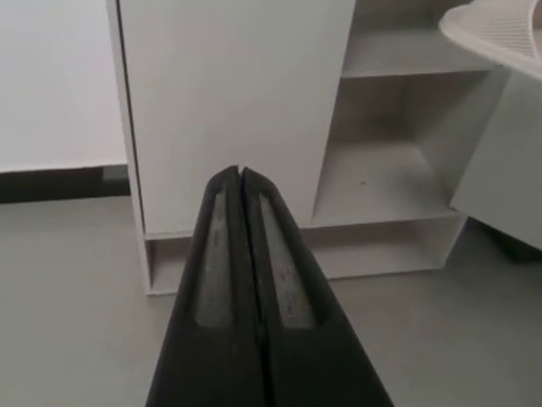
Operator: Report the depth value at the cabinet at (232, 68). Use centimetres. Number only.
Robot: 46.6
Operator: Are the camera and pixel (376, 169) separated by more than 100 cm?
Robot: no
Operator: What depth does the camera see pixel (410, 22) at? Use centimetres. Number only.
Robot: 68.3
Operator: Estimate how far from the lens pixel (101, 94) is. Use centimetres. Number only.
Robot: 68.2
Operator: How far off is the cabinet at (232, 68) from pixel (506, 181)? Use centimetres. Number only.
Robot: 35.6
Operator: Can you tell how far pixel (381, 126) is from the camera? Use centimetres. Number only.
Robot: 78.7
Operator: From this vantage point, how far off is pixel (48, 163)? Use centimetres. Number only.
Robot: 72.7
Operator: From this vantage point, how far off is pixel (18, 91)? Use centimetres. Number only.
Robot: 64.6
